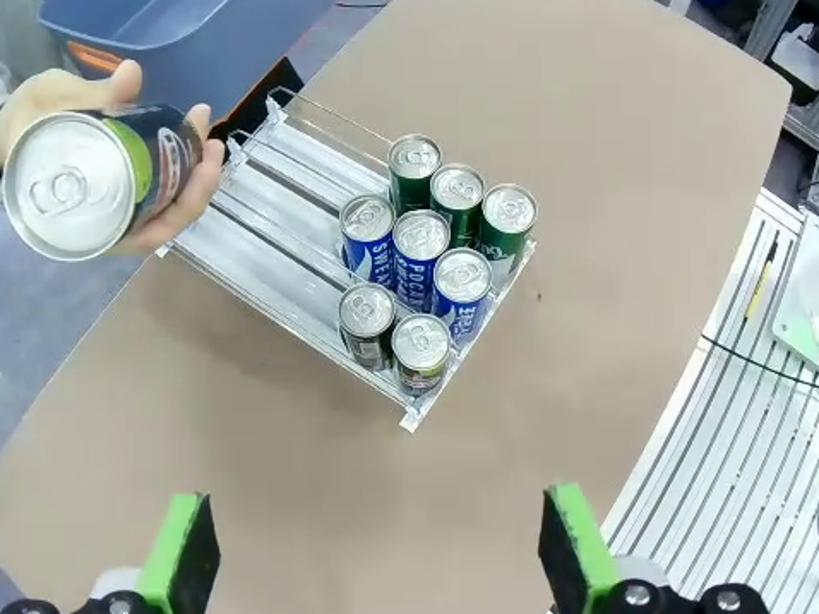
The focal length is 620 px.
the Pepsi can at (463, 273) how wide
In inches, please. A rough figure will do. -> 2 in or so.
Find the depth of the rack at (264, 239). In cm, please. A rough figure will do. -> I'd estimate 71 cm.
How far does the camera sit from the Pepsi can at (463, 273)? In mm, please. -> 532 mm from the camera.
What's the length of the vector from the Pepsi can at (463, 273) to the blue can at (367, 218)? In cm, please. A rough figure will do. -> approx 10 cm
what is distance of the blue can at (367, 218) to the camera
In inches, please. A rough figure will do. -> It's 22 in away.
